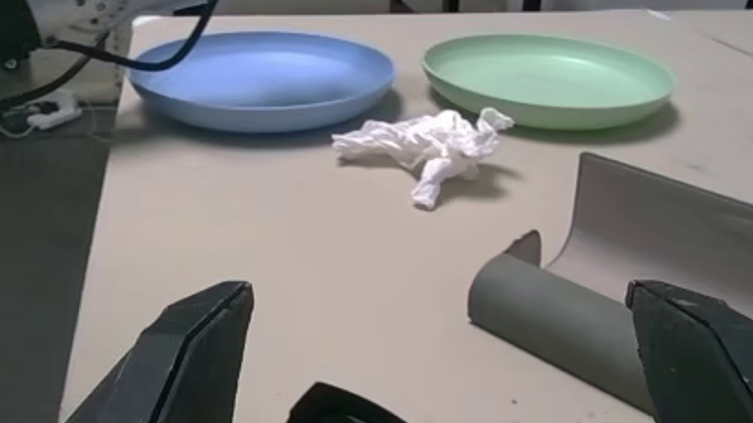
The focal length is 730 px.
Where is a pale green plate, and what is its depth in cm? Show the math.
Position in the image: (553, 81)
Edges: (426, 71), (670, 93)
Apparent size = sqrt((670 - 426)**2 + (93 - 71)**2) = 245 px
Physical size ~ 18.0 cm
Depth = focal length * physical size / apparent size = 730 * 18.0 / 245 = 53.6 cm
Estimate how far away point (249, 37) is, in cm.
59.9
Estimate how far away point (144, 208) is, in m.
0.368
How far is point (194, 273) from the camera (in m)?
0.319
